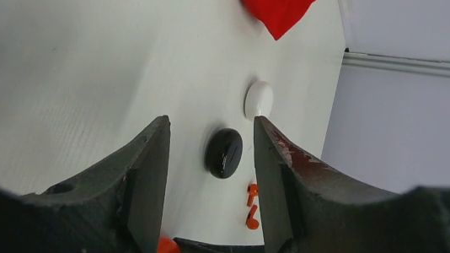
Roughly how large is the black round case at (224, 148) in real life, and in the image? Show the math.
Actual size: about 4.8 cm
Edges: (215, 177), (231, 128)
Size in pixels = sqrt((231 - 215)^2 + (177 - 128)^2) = 52 px
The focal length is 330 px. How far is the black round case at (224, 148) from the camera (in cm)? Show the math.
Depth = focal length * actual size / size in pixels = 330 * 4.8 / 52 = 30.5 cm
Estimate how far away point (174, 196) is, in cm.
27.3
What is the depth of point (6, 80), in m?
0.142
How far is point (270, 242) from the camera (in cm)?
10.7
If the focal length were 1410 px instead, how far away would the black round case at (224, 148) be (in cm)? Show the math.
Depth = focal length * actual size / size in pixels = 1410 * 4.8 / 52 = 130.2 cm
